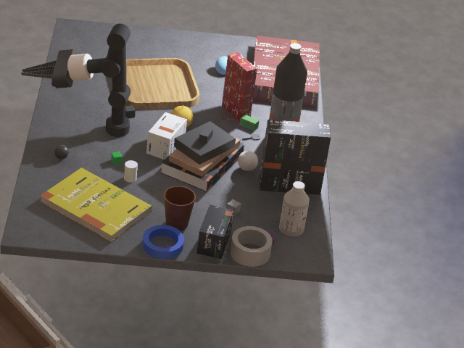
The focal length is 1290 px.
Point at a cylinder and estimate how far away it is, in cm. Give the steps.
Location: (130, 171)
Opposite edges: (130, 182), (131, 160)
Size in the image = sqrt((131 - 130)^2 + (182 - 160)^2) = 22 px
True size ≈ 5.9 cm
Distance = focal length * true size / size in the image = 1290 * 5.9 / 22 = 346.0 cm
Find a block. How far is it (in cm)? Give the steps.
Location: (249, 122)
Opposite edges: (240, 118), (257, 126)
Size in the image = sqrt((257 - 240)^2 + (126 - 118)^2) = 19 px
True size ≈ 5.7 cm
Distance = focal length * true size / size in the image = 1290 * 5.7 / 19 = 387.0 cm
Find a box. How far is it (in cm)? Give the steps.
Location: (294, 156)
Opposite edges: (262, 154), (326, 159)
Size in the image = sqrt((326 - 262)^2 + (159 - 154)^2) = 64 px
True size ≈ 17.3 cm
Distance = focal length * true size / size in the image = 1290 * 17.3 / 64 = 348.7 cm
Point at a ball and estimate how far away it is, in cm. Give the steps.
Location: (248, 161)
Opposite edges: (241, 167), (254, 153)
Size in the image = sqrt((254 - 241)^2 + (167 - 153)^2) = 19 px
True size ≈ 5.4 cm
Distance = focal length * true size / size in the image = 1290 * 5.4 / 19 = 366.6 cm
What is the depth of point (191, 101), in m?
3.810
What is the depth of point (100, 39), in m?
4.072
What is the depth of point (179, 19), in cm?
545.4
